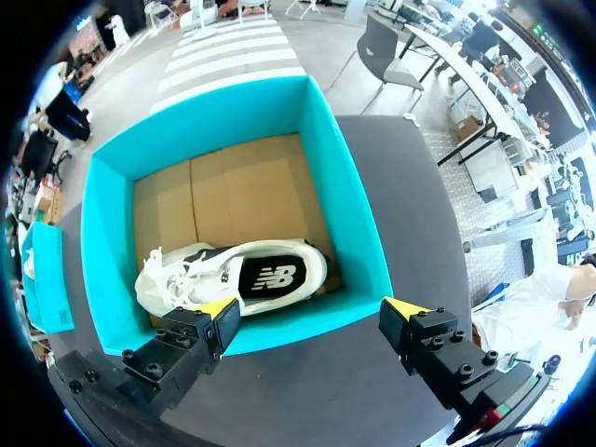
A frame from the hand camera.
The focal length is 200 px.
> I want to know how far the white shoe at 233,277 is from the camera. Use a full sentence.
Measured from the camera, the white shoe at 233,277 is 0.174m away.
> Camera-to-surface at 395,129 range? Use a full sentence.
The range from the camera to the surface at 395,129 is 0.389m.
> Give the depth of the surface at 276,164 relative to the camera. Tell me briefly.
The camera is separated from the surface at 276,164 by 0.319m.
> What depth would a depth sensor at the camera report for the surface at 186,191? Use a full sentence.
The image puts the surface at 186,191 at a depth of 0.287m.
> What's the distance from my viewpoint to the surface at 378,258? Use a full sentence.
Seen from the camera, the surface at 378,258 lies at a depth of 0.178m.
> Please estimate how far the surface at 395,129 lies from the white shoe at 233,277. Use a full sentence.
The surface at 395,129 and the white shoe at 233,277 sit about 0.446m from each other.
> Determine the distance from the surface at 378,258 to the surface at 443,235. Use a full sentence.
As the crow flies, the surface at 378,258 to the surface at 443,235 is 0.289m.
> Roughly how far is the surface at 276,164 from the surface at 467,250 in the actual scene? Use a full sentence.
From the surface at 276,164 to the surface at 467,250 it is 1.590m.
